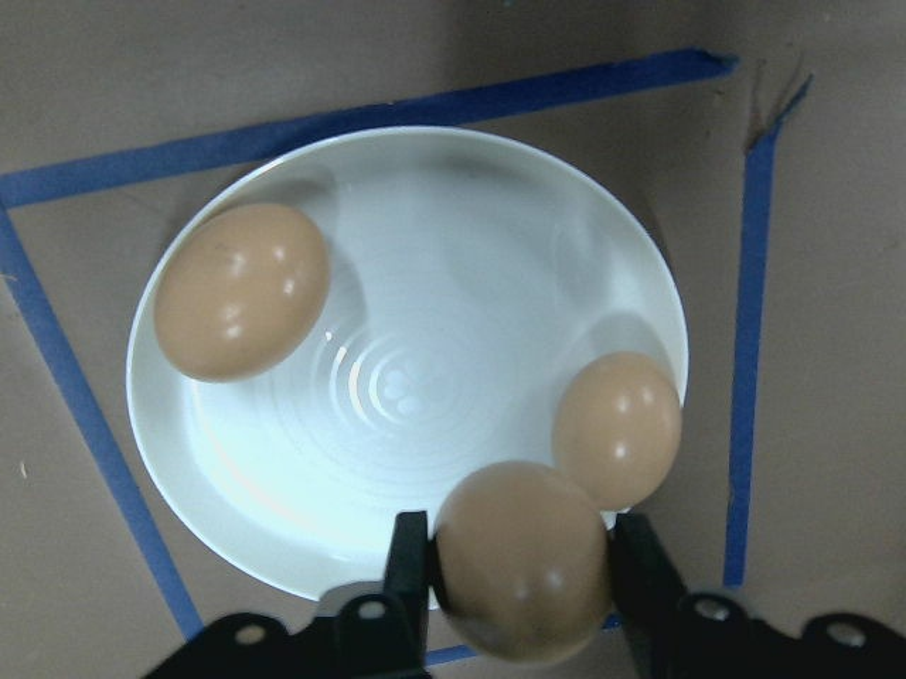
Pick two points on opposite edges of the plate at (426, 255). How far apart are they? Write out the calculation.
True size ~ 17.3 cm
Edges: (148, 471), (616, 200)
Size in the image = sqrt((616 - 148)**2 + (471 - 200)**2) = 541 px
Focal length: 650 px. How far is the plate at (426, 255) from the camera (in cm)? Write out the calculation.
Depth = focal length * true size / size in the image = 650 * 17.3 / 541 = 20.8 cm
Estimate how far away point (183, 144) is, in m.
0.191
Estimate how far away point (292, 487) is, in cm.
24.2
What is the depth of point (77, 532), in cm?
24.7
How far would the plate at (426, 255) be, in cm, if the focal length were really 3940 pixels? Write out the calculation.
Depth = focal length * true size / size in the image = 3940 * 17.3 / 541 = 126.0 cm
